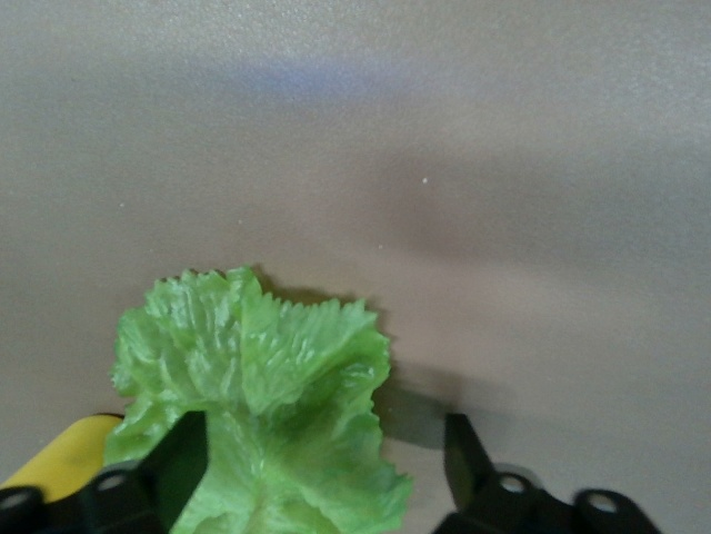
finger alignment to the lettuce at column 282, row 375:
left: 1 cm / up: 3 cm
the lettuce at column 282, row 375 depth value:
14 cm
